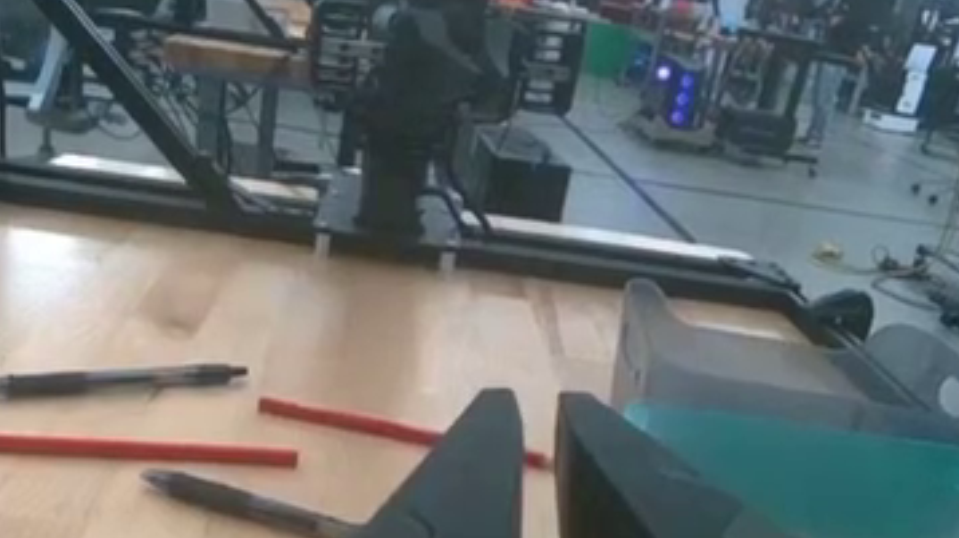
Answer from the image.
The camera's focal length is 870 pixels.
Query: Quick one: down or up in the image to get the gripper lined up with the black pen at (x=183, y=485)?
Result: down
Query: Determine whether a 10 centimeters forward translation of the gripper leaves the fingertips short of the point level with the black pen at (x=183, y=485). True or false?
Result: true
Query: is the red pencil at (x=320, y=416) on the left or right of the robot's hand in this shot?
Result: left
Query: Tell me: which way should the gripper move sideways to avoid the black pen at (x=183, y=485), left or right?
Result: right
